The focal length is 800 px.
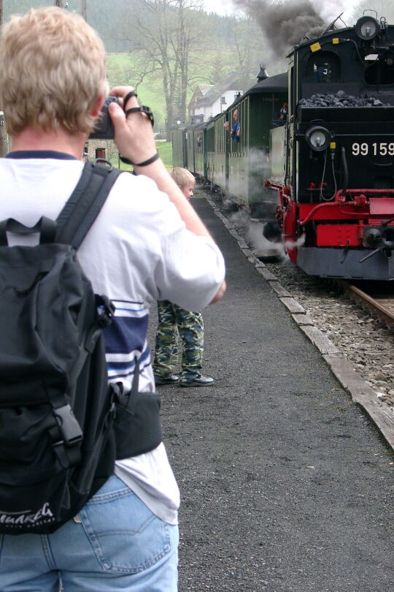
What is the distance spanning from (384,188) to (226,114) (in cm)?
1232

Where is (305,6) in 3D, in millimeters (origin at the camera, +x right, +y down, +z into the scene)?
(2580, -6889, 19016)

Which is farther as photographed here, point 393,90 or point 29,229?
point 393,90

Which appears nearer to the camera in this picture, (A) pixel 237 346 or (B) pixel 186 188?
(B) pixel 186 188

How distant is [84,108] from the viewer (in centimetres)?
150

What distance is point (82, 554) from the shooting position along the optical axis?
1.53 metres

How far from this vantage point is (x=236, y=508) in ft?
13.0

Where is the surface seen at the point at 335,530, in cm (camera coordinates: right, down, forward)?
(65, 109, 373)

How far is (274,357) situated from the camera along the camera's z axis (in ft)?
23.5

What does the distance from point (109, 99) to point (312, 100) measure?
30.3 ft

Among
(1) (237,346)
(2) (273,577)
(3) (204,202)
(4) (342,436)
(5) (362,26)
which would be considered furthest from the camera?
(3) (204,202)

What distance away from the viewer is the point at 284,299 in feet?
32.7

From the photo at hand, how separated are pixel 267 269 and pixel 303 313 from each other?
3539mm

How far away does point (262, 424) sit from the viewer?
5250 mm

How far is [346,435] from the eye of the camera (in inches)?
197

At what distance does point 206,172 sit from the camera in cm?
3344

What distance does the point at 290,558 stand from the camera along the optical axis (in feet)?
11.4

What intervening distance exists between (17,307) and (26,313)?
0.02 meters

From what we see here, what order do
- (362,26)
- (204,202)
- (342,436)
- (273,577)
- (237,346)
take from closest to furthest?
(273,577), (342,436), (237,346), (362,26), (204,202)

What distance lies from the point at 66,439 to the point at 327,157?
30.6 feet

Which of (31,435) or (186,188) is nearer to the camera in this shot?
(31,435)

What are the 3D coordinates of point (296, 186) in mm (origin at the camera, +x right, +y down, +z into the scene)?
(1312, -1446, 10516)

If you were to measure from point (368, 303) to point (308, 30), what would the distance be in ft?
36.4
